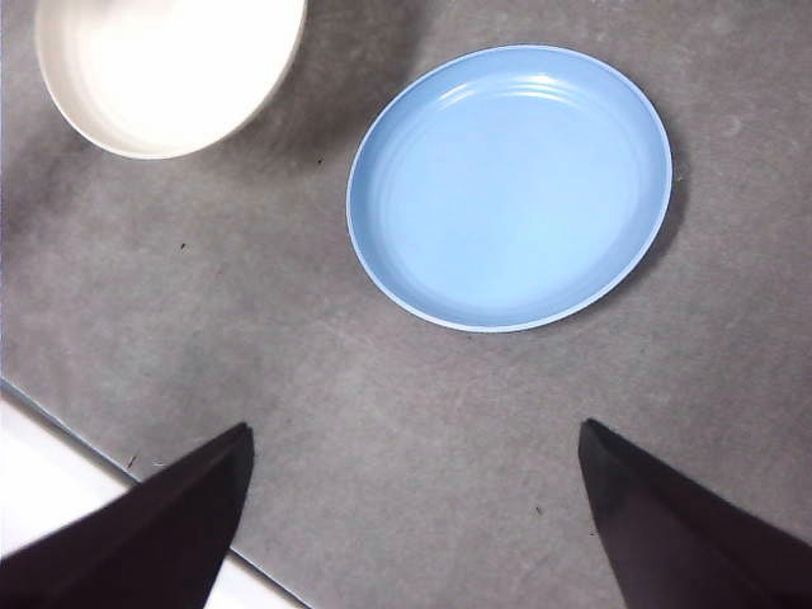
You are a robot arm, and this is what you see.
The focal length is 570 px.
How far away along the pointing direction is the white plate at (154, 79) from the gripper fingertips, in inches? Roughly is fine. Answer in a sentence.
Ignoring sideways offset, the white plate at (154, 79) is ahead of the fingertips along the gripper's axis by 14 inches.
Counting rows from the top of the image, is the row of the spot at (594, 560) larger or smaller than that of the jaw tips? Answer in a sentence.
The row number is larger for the spot at (594, 560).
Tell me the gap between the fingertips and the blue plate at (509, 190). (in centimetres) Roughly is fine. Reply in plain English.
Straight-line range from the fingertips to the blue plate at (509, 190): 27 centimetres.
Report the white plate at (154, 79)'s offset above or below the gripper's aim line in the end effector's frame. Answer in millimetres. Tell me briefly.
It's 72 millimetres up in the gripper's frame.
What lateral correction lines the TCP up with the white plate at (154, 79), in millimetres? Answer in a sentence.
Measured sideways from the fingers, the position of the white plate at (154, 79) is 192 millimetres left.
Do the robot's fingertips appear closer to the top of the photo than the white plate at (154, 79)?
No.
